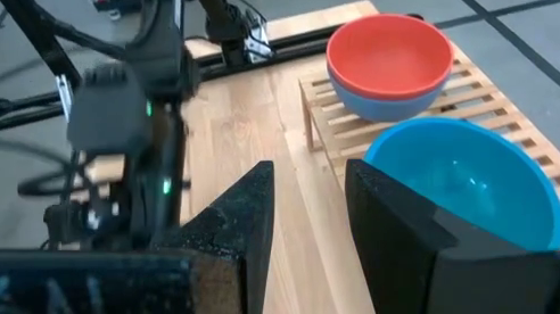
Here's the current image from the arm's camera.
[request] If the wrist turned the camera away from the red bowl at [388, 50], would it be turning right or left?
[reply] left
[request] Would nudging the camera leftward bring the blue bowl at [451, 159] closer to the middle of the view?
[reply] no
